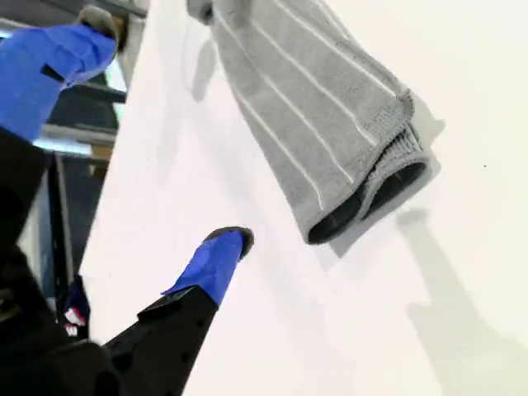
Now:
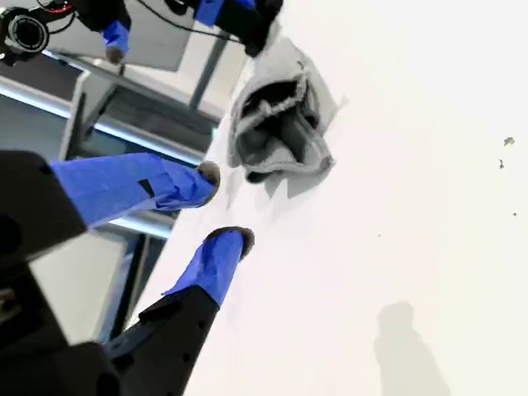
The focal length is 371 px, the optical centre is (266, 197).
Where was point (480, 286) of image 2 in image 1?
out of view
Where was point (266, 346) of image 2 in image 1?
[323, 273]
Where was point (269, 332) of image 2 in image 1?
[322, 260]
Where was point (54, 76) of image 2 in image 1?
out of view
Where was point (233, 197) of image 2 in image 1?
[212, 118]
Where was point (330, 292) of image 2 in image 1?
[402, 220]
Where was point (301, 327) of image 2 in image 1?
[369, 254]
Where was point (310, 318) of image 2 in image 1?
[380, 245]
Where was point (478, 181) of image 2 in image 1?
out of view
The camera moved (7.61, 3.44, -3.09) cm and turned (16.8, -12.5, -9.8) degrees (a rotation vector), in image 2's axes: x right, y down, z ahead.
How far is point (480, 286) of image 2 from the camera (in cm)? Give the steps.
Same point in image 1: out of view, so can't triangulate
Estimated depth ≈ 13.1 cm
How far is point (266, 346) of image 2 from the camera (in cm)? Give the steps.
Same point in image 1: (323, 273)
Lens distortion: small
Without the rotation = (323, 273) rotated by (-16.8, 12.5, 9.8) degrees = (396, 425)
Parallax in x = 396 - 266 = 130 px
Pixels from centre = 396 - 266 = 130 px
Depth = (focal length * move right - pixels from centre * move ahead) / parallax = (371 * 7.61 - 130 * (-3.09)) / 130 = (2823.31 - (-401.7)) / 130 = 3225.01 / 130 = 24.8 cm
